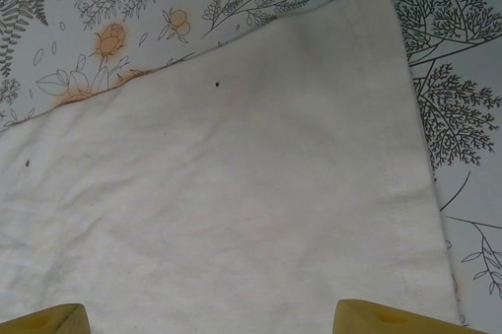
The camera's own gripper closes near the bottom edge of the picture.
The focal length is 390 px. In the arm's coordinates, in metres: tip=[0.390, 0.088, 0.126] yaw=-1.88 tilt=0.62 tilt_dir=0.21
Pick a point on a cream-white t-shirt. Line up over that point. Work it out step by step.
Cream-white t-shirt: pixel (184, 233)
Spot straight below the gripper: (281, 260)
Gap right in the picture ≈ -0.054 m
Gap up in the picture ≈ 0.013 m
Picture right, in the arm's axes = (cos(yaw), sin(yaw)) = (cos(-1.88), sin(-1.88)) = (-0.304, -0.953)
Picture up, in the arm's axes = (-sin(yaw), cos(yaw)) = (0.953, -0.304)
Move = gap right · picture right + gap up · picture up = -0.054 · (-0.304, -0.953) + 0.013 · (0.953, -0.304) = (0.029, 0.048) m
Goal = tip + move = (0.390, 0.088) + (0.029, 0.048) = (0.419, 0.136) m
Distance to move = √(0.029² + 0.048²) = 0.056 m
Lined up before the move (within 0.02 m)? 0.056 ≥ 0.02, so no
